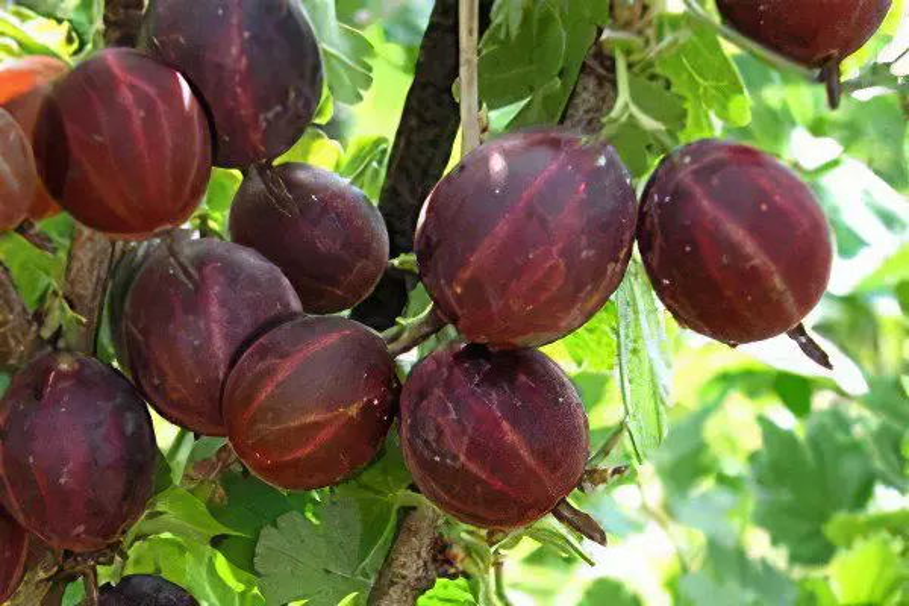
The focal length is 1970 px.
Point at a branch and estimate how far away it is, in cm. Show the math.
Pixel: (87, 282)
Endpoints: (84, 350), (90, 229)
Size in pixels = √((90 - 84)² + (350 - 229)²) = 121 px
Physical size ≈ 1.2 cm
Distance from the camera = focal length · physical size / size in pixels = 1970 · 1.2 / 121 = 19.5 cm
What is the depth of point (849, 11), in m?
0.177
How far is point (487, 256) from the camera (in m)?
0.165
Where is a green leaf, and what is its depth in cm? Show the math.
Pixel: (643, 362)
Endpoints: (635, 259), (649, 456)
Size in pixels = √((649 - 635)² + (456 - 259)²) = 197 px
Physical size ≈ 2.0 cm
Distance from the camera = focal length · physical size / size in pixels = 1970 · 2.0 / 197 = 20.0 cm
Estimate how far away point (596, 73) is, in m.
0.190
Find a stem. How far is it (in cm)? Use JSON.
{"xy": [414, 332], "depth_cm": 18.5}
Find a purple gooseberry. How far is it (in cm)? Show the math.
Pixel: (527, 237)
Endpoints: (443, 317), (614, 152)
Size in pixels = √((614 - 443)² + (317 - 152)²) = 238 px
Physical size ≈ 2.0 cm
Distance from the camera = focal length · physical size / size in pixels = 1970 · 2.0 / 238 = 16.6 cm
